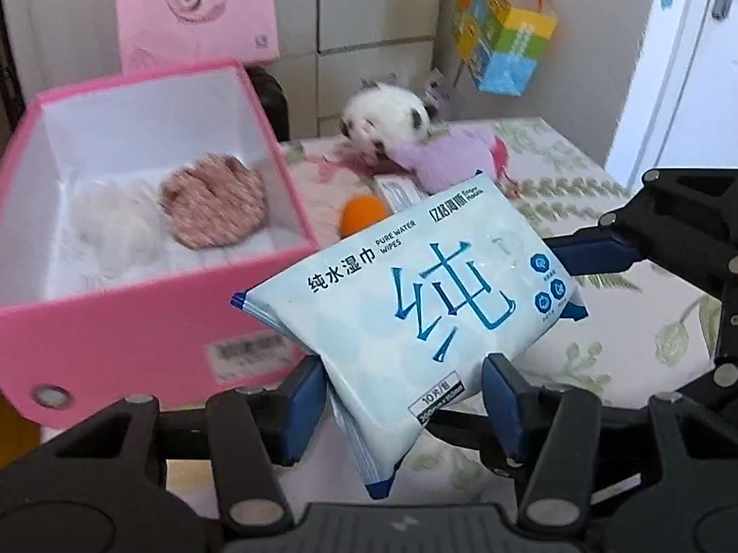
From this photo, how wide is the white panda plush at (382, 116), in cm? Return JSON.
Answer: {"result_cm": 7.4}
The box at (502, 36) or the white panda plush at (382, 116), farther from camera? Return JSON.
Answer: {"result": "box"}
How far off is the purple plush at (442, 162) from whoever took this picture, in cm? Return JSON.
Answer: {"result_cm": 43.0}
